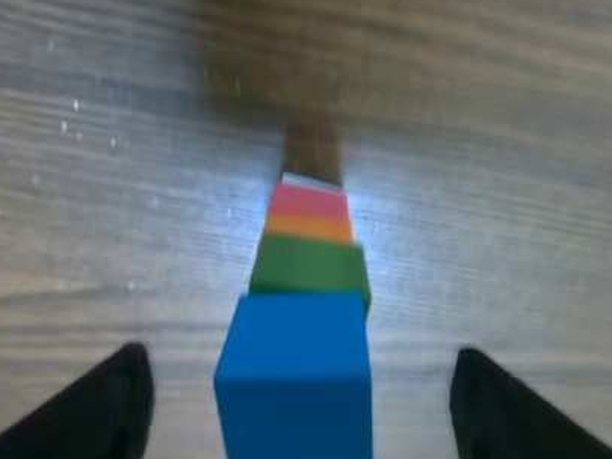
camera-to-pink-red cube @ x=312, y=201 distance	171mm.
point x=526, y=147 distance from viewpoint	194mm.
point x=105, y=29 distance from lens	181mm.
